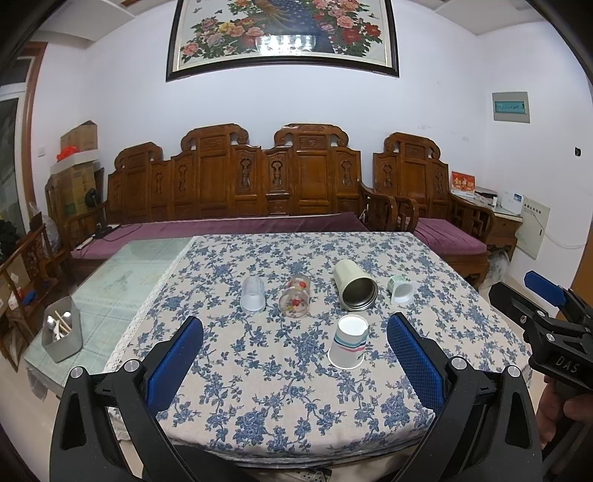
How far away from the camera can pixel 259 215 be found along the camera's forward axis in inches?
61.17

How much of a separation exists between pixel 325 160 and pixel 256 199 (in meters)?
0.555

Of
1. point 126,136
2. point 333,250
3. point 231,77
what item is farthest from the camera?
point 126,136

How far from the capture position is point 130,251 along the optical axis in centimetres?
81.2

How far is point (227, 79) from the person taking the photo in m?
1.253

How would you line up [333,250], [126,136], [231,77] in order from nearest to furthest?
[333,250]
[231,77]
[126,136]

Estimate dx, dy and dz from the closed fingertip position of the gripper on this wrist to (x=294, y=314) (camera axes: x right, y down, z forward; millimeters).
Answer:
(-3, 109, 376)

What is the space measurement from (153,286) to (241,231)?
0.740 metres

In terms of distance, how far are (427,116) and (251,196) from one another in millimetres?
1558

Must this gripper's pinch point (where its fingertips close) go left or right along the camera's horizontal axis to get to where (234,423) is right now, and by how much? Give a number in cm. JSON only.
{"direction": "left", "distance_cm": 9.4}

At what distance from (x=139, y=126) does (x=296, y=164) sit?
1.364 m

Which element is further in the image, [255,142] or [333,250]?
[255,142]

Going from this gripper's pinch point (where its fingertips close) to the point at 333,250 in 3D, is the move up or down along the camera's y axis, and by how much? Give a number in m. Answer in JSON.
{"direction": "up", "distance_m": 0.040}

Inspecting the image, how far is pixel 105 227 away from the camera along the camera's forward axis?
4.468ft

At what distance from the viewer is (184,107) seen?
1315 millimetres

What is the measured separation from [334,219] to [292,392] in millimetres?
1224

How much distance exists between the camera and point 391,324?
0.349 ft

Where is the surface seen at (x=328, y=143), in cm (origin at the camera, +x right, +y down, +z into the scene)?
(23.1, -76.2, 146.5)

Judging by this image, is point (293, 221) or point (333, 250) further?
point (293, 221)

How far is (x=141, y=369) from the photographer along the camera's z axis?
0.061m

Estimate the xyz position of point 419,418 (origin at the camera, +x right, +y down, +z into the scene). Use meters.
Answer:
(0.200, 0.269, 0.254)

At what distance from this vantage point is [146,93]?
3.975 ft

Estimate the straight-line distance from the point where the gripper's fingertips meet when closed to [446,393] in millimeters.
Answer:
93

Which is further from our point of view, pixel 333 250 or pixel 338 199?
pixel 338 199

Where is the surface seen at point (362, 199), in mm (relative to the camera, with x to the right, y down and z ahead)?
(458, -362, 1492)

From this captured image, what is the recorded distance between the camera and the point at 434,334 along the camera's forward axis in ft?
1.380

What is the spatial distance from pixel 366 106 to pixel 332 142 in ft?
1.307
